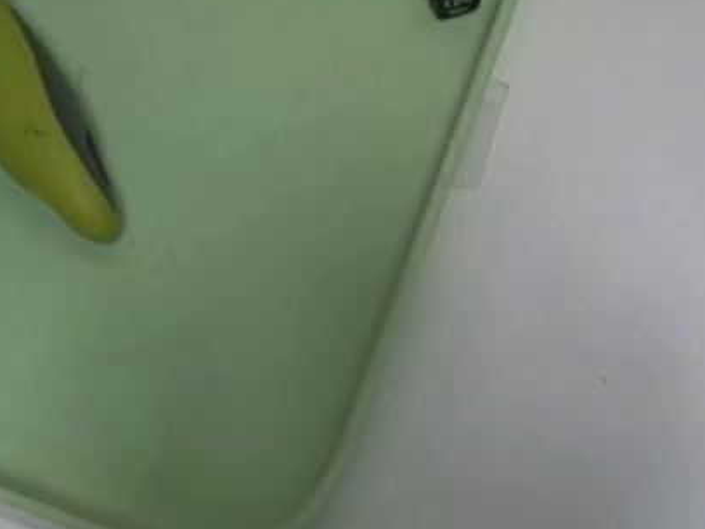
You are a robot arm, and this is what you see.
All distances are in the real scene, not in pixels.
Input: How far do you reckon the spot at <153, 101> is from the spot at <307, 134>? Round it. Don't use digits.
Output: Four centimetres
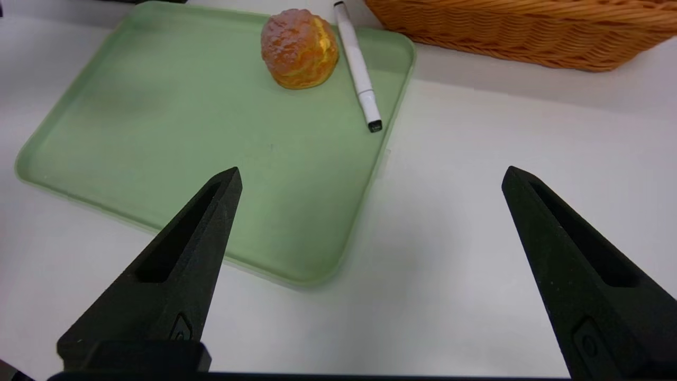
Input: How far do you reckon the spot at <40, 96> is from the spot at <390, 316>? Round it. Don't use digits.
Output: Forty-nine centimetres
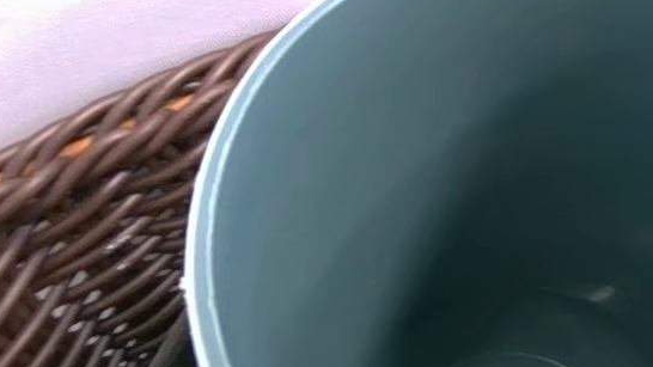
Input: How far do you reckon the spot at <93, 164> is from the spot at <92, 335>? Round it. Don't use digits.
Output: Four centimetres
